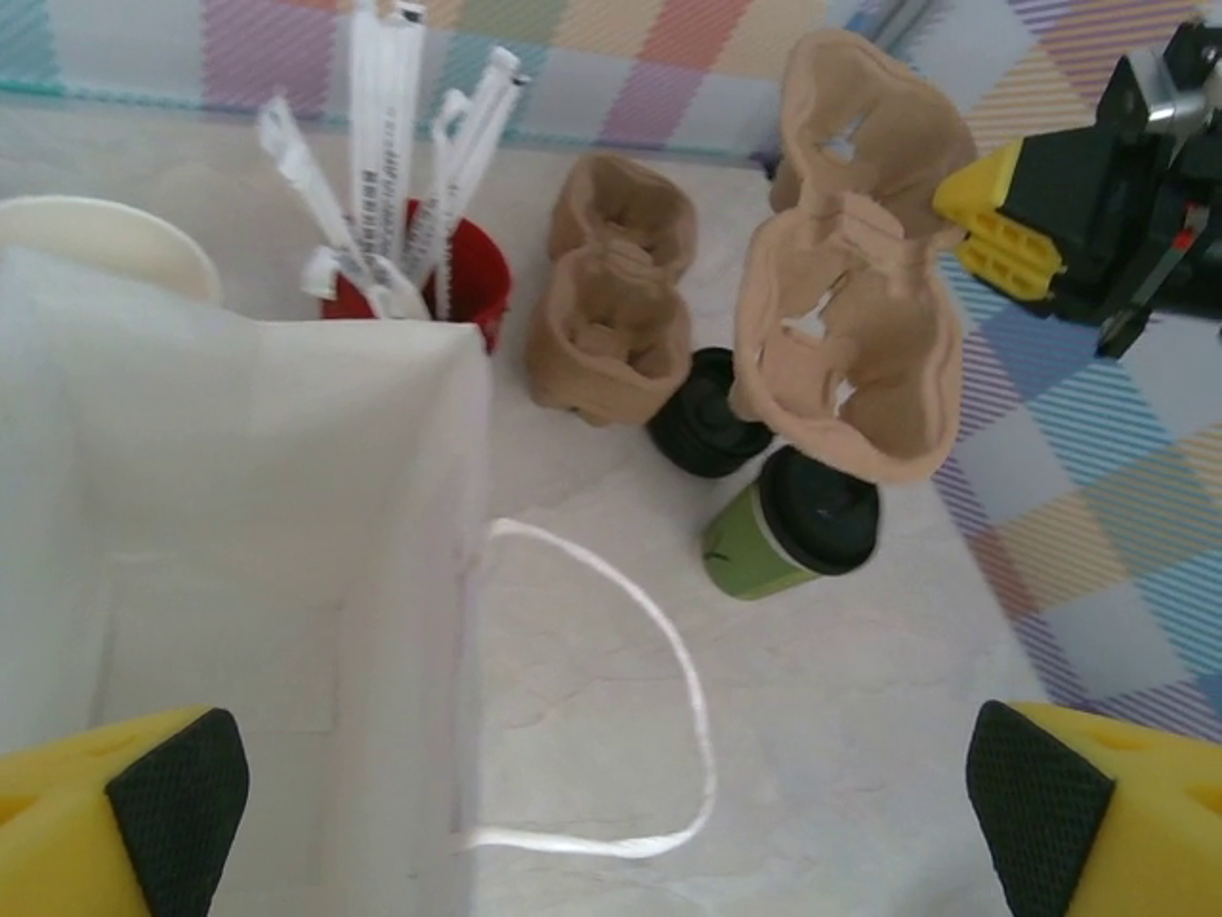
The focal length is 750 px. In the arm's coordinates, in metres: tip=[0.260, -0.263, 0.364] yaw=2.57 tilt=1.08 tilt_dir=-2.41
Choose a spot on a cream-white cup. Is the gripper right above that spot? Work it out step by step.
Cream-white cup: at (98, 239)
Spot straight below the gripper: (283, 885)
Offset right in the image ~ -0.132 m
Offset up in the image ~ 0.213 m
Image right, in the arm's axes = (cos(yaw), sin(yaw)) = (cos(2.57), sin(2.57)) = (-0.841, 0.541)
Image up, in the arm's axes = (-sin(yaw), cos(yaw)) = (-0.541, -0.841)
Move = offset right * image right + offset up * image up = -0.132 * (-0.841, 0.541) + 0.213 * (-0.541, -0.841) = (-0.004, -0.251) m
New position = tip + move = (0.260, -0.263) + (-0.004, -0.251) = (0.256, -0.514) m
Distance to move = sqrt((-0.004)**2 + (-0.251)**2) = 0.251 m
Lined up (within 0.02 m)? 0.251 >= 0.02, so no
